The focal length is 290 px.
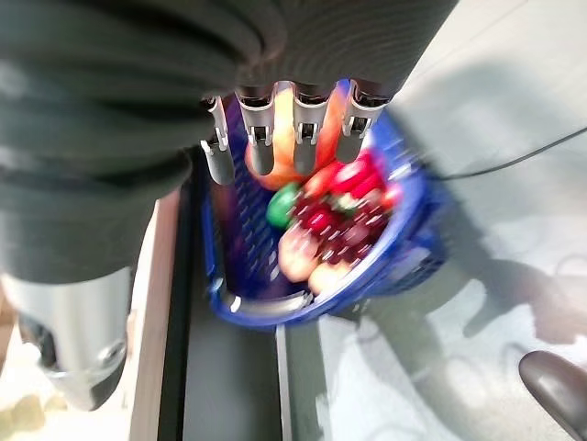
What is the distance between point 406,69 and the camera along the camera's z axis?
8.8cm

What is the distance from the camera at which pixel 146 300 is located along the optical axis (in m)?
0.345

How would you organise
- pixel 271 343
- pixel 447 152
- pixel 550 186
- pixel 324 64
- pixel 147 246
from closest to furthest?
pixel 324 64 → pixel 147 246 → pixel 550 186 → pixel 447 152 → pixel 271 343

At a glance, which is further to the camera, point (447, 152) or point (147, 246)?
point (447, 152)

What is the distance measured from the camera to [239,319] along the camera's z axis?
365 millimetres

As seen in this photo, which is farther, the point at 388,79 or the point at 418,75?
the point at 418,75

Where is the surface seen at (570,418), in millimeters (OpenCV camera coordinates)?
(382, 241, 376)

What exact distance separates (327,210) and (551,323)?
1.287 feet

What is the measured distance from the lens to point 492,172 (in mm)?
527

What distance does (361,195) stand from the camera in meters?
0.429

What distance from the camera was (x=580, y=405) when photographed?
37.3 centimetres

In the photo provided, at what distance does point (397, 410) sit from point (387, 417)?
0.086ft

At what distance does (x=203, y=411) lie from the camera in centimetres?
40.7

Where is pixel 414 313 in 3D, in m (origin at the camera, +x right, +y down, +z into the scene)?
(0.261, 0.152, 0.571)

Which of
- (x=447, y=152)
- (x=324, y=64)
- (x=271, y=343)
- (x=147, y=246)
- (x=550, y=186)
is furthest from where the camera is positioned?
(x=271, y=343)

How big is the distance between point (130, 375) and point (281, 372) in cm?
47.8

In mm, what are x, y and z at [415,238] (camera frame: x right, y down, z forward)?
(120, 2, 261)

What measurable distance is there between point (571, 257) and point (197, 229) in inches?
22.95

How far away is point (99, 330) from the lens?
0.203 feet

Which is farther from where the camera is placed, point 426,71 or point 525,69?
point 426,71

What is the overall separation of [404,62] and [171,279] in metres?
0.381

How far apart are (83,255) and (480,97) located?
0.723m

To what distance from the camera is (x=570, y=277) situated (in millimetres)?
443
